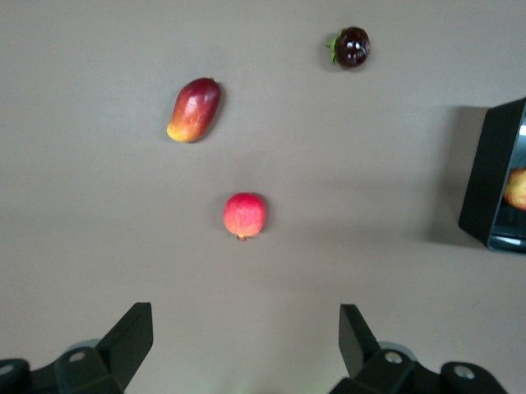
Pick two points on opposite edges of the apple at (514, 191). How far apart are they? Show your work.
Actual span: about 6.5 cm
Edges: (514, 168), (514, 207)
Span in pixels = 207 - 168 = 39 px
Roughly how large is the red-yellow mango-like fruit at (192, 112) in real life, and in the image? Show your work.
Actual span: about 11.4 cm
Edges: (181, 141), (207, 78)
Span in pixels = sqrt((207 - 181)^2 + (141 - 78)^2) = 68 px
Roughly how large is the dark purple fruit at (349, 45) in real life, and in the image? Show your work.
Actual span: about 6.1 cm
Edges: (343, 28), (356, 66)
Span in pixels = sqrt((356 - 343)^2 + (66 - 28)^2) = 40 px
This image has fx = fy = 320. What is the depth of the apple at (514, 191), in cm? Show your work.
Depth = focal length * actual span / span in pixels = 320 * 6.5 / 39 = 53.3 cm
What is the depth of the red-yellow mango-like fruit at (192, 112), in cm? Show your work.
Depth = focal length * actual span / span in pixels = 320 * 11.4 / 68 = 53.6 cm
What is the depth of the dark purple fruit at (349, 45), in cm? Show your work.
Depth = focal length * actual span / span in pixels = 320 * 6.1 / 40 = 48.8 cm
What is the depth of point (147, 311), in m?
0.147
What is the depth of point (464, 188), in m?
0.581
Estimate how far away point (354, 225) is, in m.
0.603
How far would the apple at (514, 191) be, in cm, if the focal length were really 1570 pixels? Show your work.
Depth = focal length * actual span / span in pixels = 1570 * 6.5 / 39 = 261.7 cm
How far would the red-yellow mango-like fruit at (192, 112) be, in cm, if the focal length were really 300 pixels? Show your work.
Depth = focal length * actual span / span in pixels = 300 * 11.4 / 68 = 50.3 cm
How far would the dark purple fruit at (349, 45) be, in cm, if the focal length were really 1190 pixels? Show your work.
Depth = focal length * actual span / span in pixels = 1190 * 6.1 / 40 = 181.5 cm
